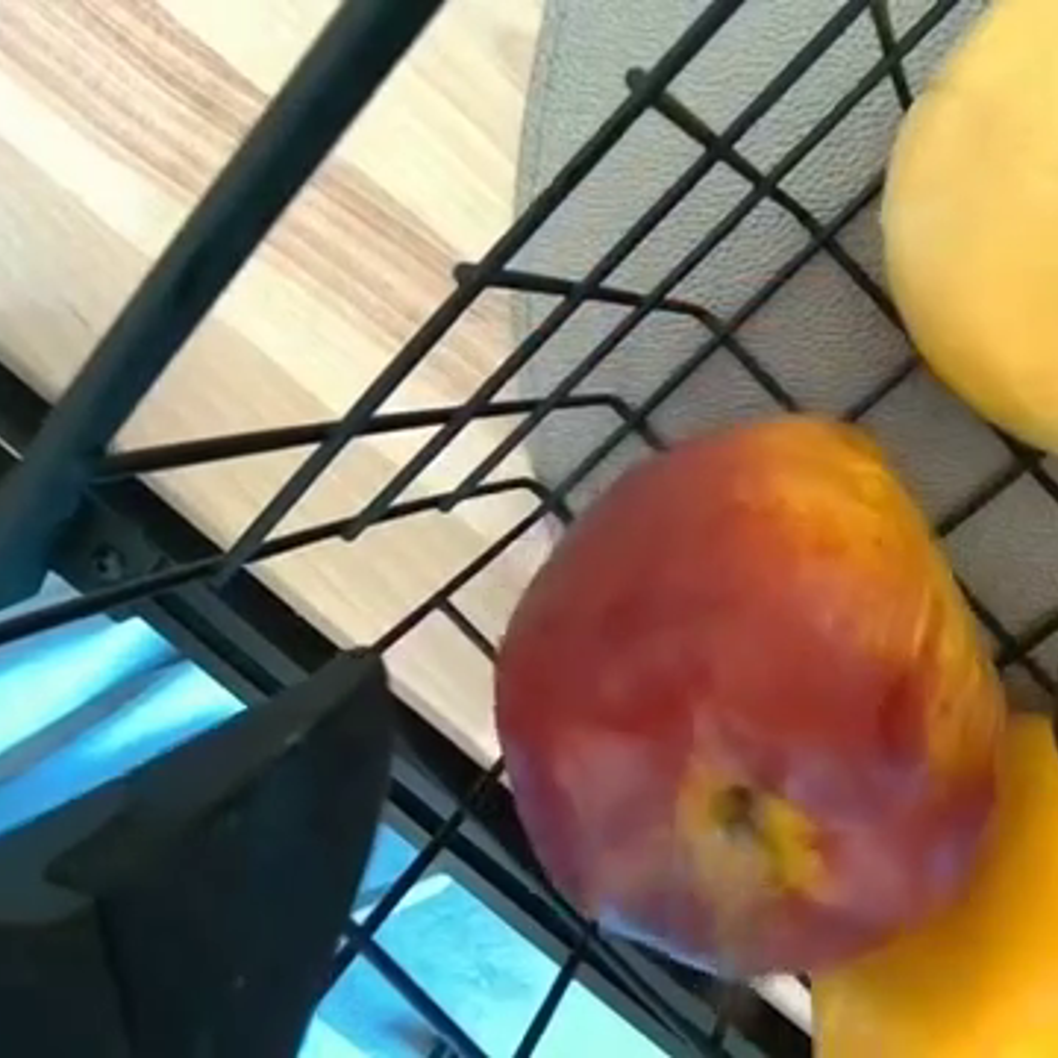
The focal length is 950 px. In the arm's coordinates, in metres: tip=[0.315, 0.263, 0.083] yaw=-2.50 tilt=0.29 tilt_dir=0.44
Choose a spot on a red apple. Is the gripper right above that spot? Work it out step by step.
Red apple: pixel (750, 730)
Spot straight below the gripper: (730, 691)
Gap right in the picture ≈ 0.003 m
Gap up in the picture ≈ -0.003 m
Picture right, in the arm's axes = (cos(yaw), sin(yaw)) = (cos(-2.50), sin(-2.50)) = (-0.801, -0.598)
Picture up, in the arm's axes = (-sin(yaw), cos(yaw)) = (0.598, -0.801)
Move = gap right × picture right + gap up × picture up = 0.003 × (-0.801, -0.598) + (-0.003) × (0.598, -0.801) = (-0.004, 0.001) m
Goal = tip + move = (0.315, 0.263) + (-0.004, 0.001) = (0.311, 0.264) m
Distance to move = √((-0.004)² + 0.001²) = 0.004 m
Lined up (within 0.02 m)? 0.004 < 0.02, so yes
